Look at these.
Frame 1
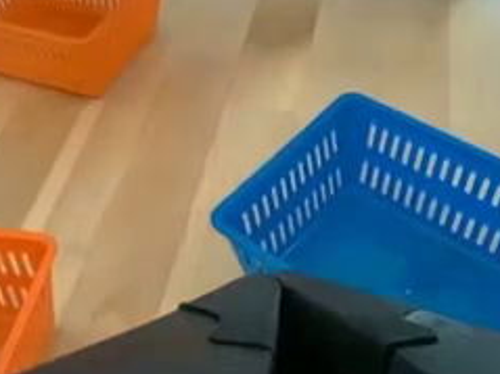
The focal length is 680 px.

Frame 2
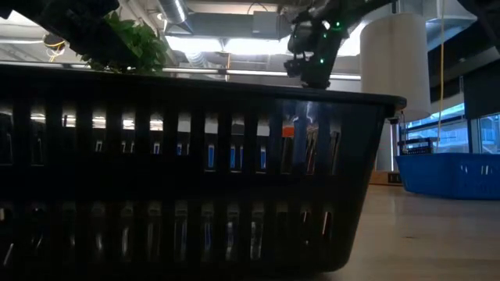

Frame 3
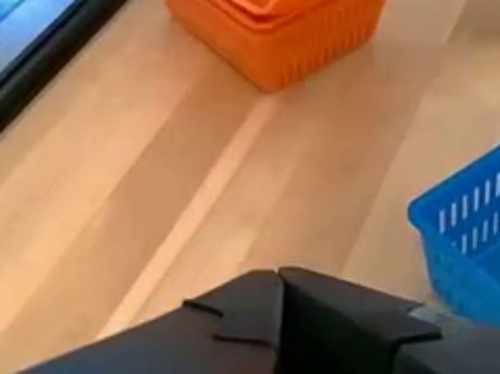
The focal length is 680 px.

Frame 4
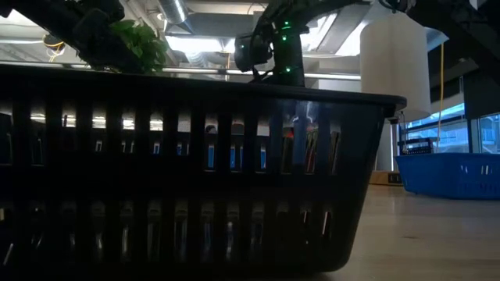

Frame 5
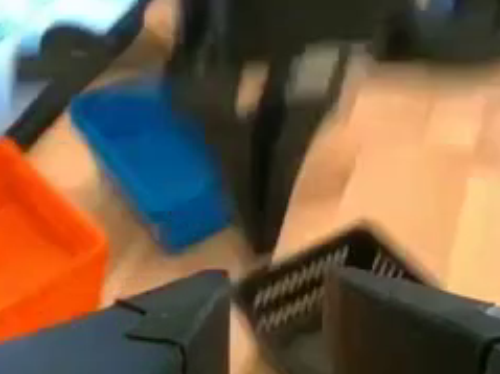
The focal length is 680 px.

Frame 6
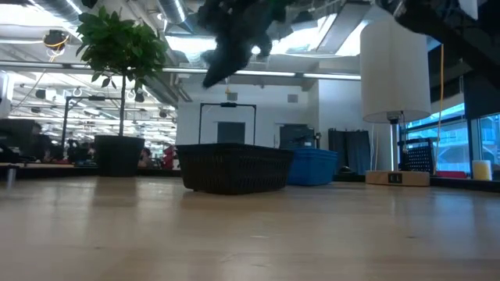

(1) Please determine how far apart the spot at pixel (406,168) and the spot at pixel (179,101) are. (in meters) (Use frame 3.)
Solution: 0.16 m
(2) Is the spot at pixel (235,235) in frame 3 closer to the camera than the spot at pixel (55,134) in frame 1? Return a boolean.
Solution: true
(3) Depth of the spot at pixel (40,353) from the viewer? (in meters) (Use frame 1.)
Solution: 0.32 m
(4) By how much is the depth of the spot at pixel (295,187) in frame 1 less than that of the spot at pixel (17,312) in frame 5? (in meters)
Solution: 0.07 m
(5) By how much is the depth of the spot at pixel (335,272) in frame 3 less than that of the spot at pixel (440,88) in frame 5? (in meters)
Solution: 0.35 m
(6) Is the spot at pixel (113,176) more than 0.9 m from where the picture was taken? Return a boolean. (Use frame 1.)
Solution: false
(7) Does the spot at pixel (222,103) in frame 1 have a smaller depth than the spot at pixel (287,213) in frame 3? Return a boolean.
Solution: false
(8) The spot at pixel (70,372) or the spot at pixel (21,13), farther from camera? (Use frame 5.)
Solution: the spot at pixel (21,13)
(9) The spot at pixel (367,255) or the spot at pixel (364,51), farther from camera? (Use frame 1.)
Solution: the spot at pixel (364,51)
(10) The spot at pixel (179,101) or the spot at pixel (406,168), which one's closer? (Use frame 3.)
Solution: the spot at pixel (406,168)
